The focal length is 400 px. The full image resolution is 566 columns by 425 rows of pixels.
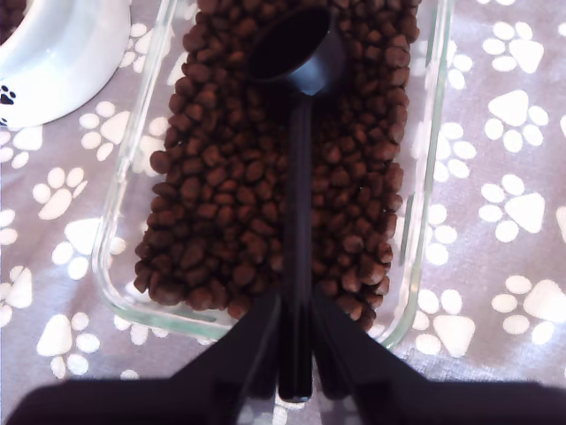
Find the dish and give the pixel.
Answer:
(424,177)

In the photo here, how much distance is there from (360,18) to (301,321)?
0.15 meters

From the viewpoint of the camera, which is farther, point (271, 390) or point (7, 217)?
point (7, 217)

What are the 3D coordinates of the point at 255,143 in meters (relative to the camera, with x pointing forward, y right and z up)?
(0.174, -0.015, 0.031)

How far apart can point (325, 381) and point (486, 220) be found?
13.7cm

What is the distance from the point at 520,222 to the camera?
7.79 inches

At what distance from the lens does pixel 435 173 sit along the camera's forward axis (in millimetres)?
206

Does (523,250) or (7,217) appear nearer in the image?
(523,250)

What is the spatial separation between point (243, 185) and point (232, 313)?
0.05m

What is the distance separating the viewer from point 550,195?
19.9cm

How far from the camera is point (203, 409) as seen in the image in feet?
0.17

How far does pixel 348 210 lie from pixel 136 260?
0.11 m

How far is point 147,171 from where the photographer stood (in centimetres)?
21.3

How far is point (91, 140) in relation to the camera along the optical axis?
0.22 metres

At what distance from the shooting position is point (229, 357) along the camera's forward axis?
8.6 cm

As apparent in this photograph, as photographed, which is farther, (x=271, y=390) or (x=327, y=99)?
(x=327, y=99)

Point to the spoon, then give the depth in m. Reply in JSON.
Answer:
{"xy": [296, 53], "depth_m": 0.175}

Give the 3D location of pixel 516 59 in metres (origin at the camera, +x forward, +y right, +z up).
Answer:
(0.216, 0.122, 0.083)

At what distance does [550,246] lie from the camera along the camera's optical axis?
194 mm
